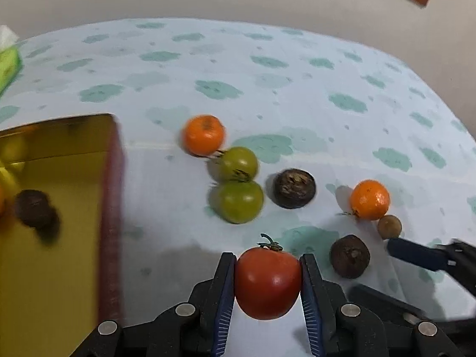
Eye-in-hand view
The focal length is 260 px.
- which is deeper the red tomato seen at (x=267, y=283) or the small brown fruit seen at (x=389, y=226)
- Probably the small brown fruit.
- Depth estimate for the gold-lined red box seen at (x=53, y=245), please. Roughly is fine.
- Maybe 16 centimetres.
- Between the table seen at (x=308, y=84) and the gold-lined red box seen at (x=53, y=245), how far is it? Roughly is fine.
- Looks like 40 centimetres.
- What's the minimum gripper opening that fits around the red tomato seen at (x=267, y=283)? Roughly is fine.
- I'd put it at 3 centimetres.
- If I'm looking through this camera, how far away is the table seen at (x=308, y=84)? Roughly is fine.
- Close to 39 centimetres.
